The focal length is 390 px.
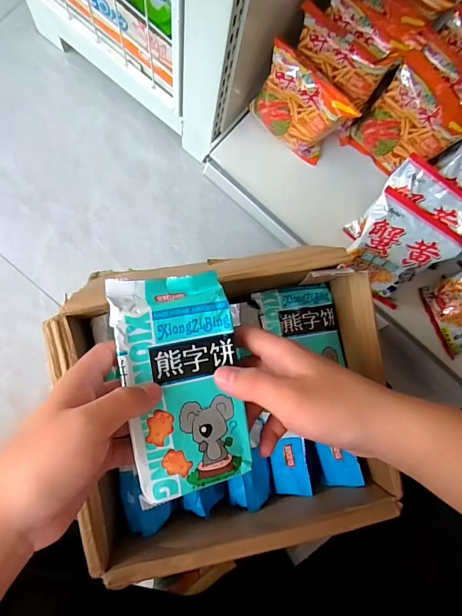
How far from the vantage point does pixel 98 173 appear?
695 mm

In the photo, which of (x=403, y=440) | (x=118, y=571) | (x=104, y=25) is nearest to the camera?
(x=403, y=440)

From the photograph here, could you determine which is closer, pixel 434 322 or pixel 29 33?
pixel 434 322

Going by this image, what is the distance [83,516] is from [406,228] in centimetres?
51.1

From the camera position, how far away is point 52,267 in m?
0.675

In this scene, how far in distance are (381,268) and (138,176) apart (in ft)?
1.473

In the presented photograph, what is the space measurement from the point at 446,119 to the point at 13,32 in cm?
74.4

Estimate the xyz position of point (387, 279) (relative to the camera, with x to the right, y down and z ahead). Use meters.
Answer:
(0.230, -0.042, 0.577)

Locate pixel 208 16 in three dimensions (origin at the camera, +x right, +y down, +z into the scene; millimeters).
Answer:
(-24, -307, 413)

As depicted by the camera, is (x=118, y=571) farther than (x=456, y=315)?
No

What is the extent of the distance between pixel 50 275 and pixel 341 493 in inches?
22.07

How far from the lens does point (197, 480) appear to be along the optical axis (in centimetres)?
28.2

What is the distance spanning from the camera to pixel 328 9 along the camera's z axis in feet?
1.706

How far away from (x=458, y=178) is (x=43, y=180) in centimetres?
65.7

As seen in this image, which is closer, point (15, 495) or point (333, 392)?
point (15, 495)

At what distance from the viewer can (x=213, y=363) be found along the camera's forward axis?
0.297 m

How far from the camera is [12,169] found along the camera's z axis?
2.230ft

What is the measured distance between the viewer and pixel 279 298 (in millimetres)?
407

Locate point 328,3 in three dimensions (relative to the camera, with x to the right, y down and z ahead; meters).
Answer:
(0.128, -0.401, 0.517)

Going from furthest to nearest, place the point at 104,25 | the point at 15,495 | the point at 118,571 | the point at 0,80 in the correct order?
the point at 0,80 → the point at 104,25 → the point at 118,571 → the point at 15,495

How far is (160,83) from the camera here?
0.591 metres

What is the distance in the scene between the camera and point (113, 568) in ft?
1.061

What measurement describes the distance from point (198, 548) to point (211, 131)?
0.550 metres
